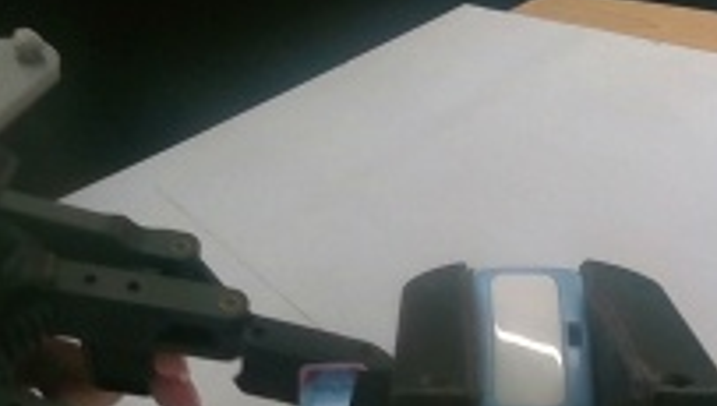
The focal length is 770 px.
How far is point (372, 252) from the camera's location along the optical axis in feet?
1.220

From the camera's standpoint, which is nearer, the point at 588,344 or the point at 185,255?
the point at 588,344

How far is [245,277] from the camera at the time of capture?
38.2 centimetres

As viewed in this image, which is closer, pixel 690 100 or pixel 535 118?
pixel 690 100

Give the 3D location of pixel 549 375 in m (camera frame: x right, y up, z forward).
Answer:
(0.022, -0.020, 0.085)

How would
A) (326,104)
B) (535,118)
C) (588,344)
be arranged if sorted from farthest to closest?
(326,104) > (535,118) > (588,344)

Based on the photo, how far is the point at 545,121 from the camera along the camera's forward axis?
434 mm

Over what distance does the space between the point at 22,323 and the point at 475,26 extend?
1.516 feet

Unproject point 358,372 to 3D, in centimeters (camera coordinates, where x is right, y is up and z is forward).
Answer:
(0.0, -4.1, 18.5)

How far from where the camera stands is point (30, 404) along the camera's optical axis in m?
0.169

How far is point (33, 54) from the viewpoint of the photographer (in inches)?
6.46

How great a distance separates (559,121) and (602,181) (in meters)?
0.072

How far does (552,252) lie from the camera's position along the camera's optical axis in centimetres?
33.1

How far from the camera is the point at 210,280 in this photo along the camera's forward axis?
0.210 meters

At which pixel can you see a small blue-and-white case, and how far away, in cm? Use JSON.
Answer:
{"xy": [524, 375], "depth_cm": 8.5}

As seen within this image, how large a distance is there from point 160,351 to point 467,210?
0.206 m

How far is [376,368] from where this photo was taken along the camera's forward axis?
0.185 m

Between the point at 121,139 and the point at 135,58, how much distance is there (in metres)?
0.080
